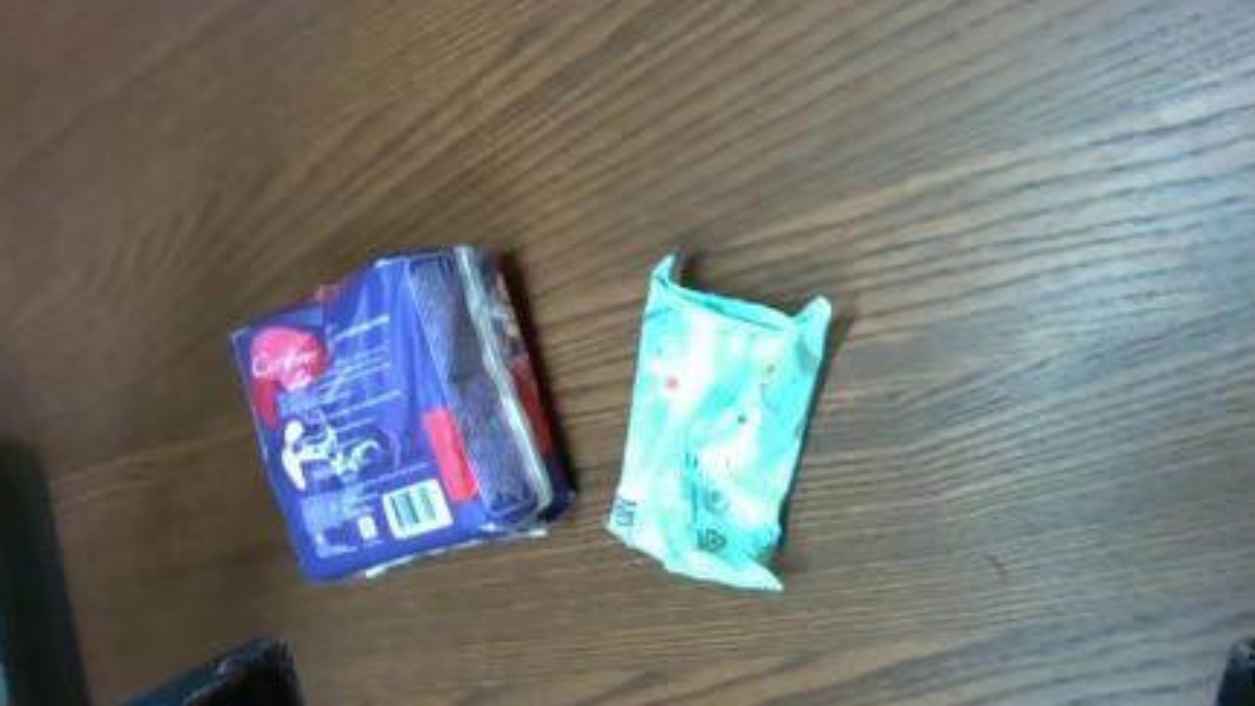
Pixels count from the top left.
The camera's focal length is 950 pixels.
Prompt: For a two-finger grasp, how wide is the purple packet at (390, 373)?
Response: 129 millimetres

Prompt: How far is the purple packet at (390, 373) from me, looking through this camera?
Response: 381 millimetres

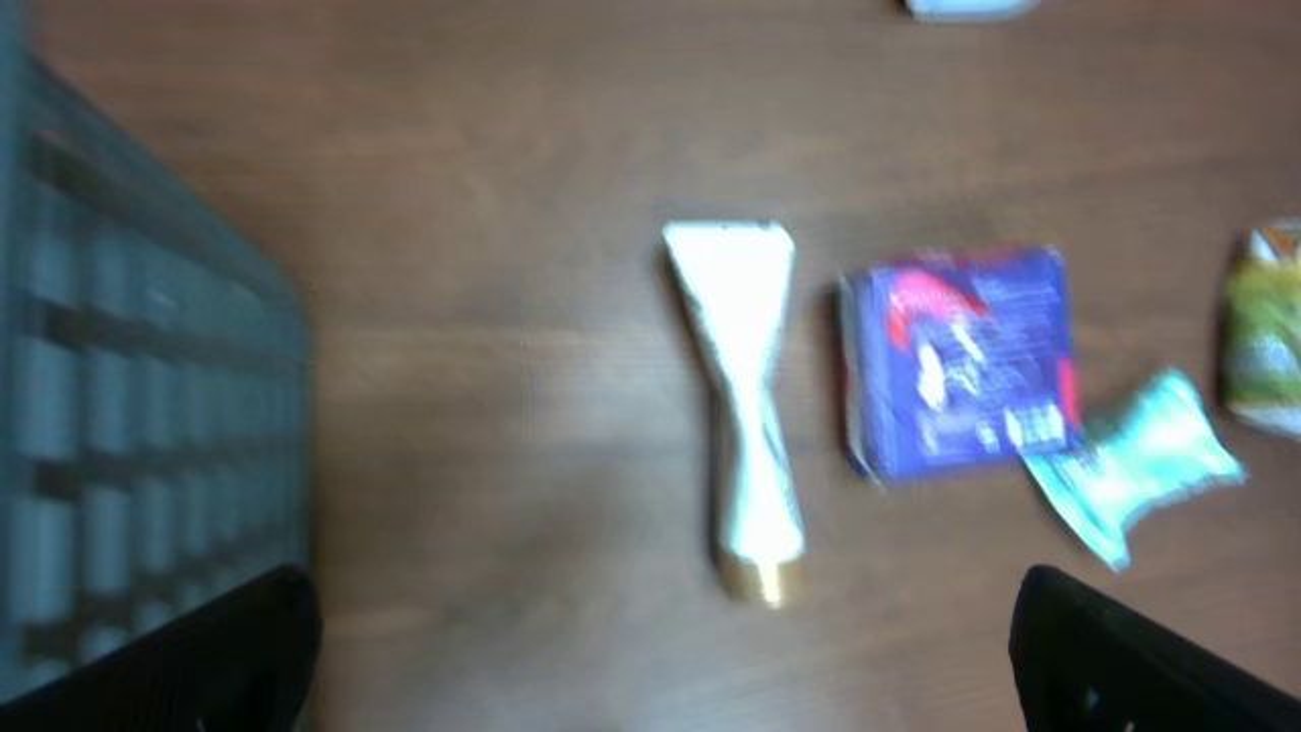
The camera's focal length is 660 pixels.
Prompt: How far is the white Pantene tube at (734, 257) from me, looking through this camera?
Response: 377 millimetres

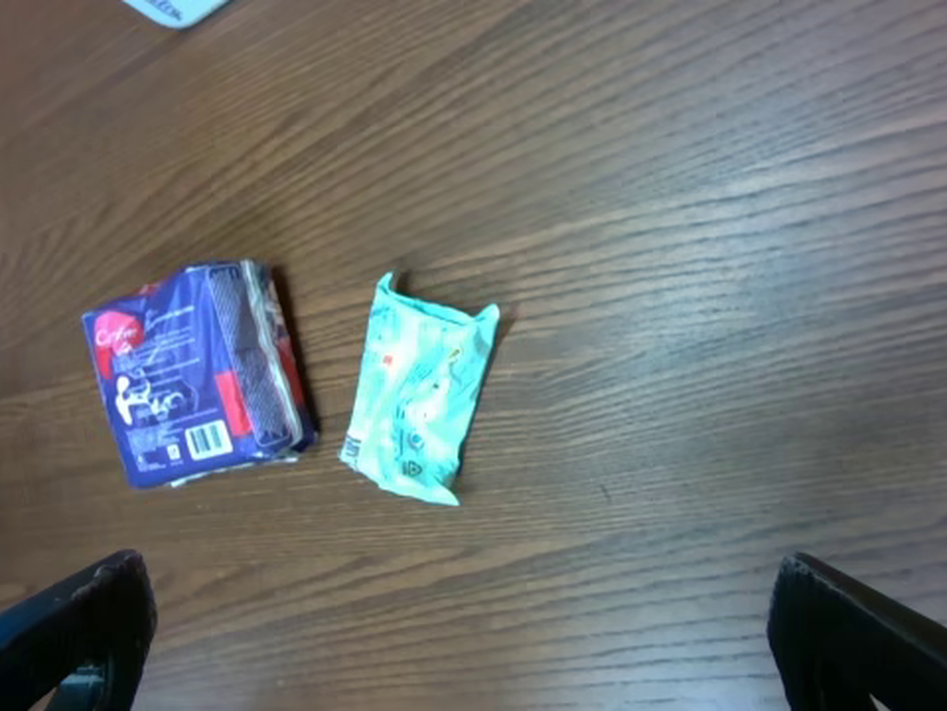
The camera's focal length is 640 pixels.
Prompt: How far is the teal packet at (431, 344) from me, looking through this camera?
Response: 342 millimetres

